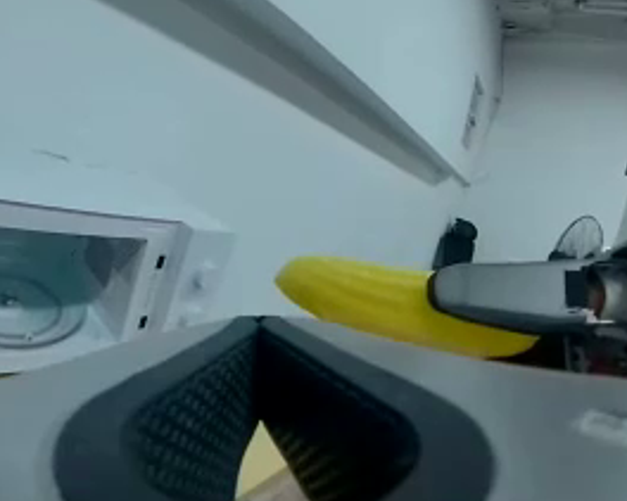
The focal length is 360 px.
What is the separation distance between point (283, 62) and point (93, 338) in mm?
950

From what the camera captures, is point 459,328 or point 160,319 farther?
point 160,319

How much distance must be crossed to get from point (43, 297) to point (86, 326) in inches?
3.96

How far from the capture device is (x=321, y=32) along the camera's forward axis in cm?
89.5

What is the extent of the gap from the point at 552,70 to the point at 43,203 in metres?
4.098

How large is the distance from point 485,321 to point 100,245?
58.3 cm

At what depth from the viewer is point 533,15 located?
266.0 cm

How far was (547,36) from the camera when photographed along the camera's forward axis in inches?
116.63

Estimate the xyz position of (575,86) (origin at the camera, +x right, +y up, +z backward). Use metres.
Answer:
(2.579, 1.373, -2.886)

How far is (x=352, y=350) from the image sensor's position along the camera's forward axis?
0.330 ft

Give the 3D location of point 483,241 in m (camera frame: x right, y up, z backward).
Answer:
(1.563, 0.037, -3.296)

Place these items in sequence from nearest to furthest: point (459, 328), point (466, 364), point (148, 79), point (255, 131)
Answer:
1. point (466, 364)
2. point (459, 328)
3. point (148, 79)
4. point (255, 131)

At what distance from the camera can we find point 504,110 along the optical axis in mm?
3200

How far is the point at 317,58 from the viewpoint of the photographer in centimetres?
105.0

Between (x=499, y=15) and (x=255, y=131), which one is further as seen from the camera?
(x=499, y=15)

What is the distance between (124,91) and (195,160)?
285 millimetres

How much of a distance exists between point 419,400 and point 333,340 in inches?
1.28

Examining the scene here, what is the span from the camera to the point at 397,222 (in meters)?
2.360

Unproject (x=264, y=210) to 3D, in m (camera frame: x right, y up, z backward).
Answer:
(-0.166, 0.136, -1.233)

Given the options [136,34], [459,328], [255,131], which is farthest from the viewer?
[255,131]

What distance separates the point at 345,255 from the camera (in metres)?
1.888

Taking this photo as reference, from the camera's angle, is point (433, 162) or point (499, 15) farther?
point (499, 15)

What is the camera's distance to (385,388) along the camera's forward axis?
0.083 metres
